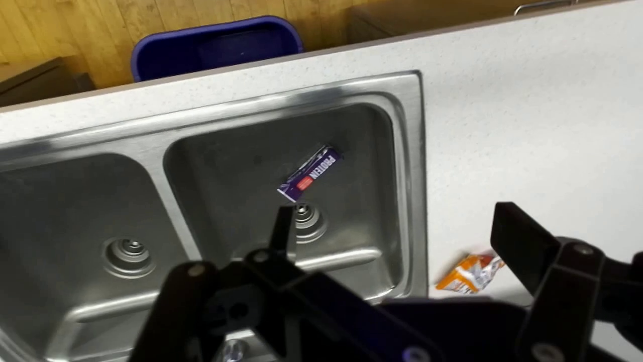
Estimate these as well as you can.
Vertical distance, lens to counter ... 51 centimetres
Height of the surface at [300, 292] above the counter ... 44 centimetres
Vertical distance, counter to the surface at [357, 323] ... 46 centimetres
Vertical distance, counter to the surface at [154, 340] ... 45 centimetres
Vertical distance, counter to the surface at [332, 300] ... 45 centimetres
